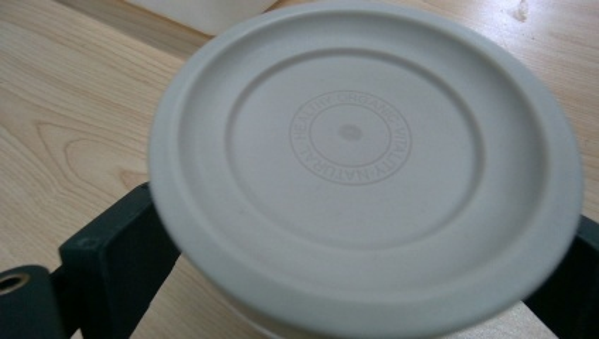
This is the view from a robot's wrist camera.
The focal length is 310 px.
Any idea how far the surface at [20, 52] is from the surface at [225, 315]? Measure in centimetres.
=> 24.1 cm
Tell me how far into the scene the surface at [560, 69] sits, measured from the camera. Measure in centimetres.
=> 18.9 cm
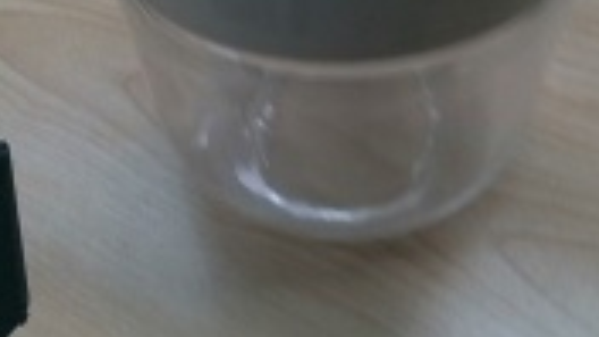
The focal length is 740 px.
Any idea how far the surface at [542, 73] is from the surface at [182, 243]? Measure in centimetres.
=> 9.7 cm
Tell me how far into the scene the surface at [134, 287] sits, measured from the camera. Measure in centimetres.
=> 15.8 cm
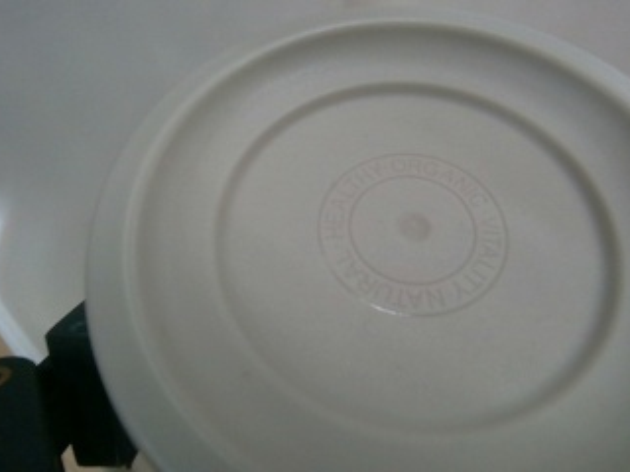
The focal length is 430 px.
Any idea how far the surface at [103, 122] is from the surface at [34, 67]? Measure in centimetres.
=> 2.0 cm
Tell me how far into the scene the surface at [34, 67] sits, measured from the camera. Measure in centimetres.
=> 9.3 cm
